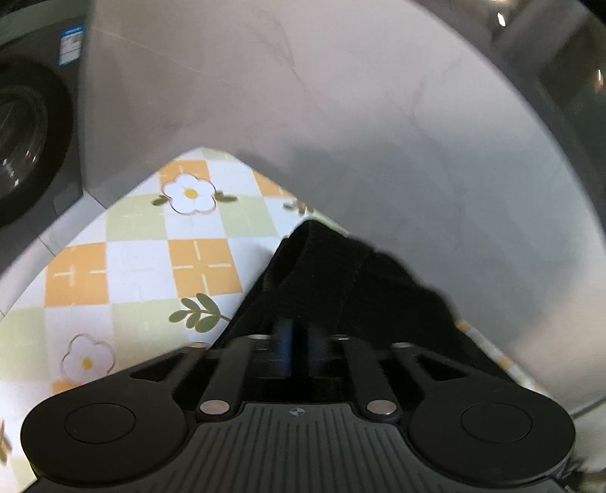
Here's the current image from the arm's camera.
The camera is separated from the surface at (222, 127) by 51.4 cm.
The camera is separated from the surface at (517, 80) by 33.0 cm.
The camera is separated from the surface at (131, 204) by 21.8 cm.
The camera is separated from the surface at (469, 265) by 50.5 cm.
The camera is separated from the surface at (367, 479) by 3.9 cm.
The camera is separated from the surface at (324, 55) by 36.4 cm.
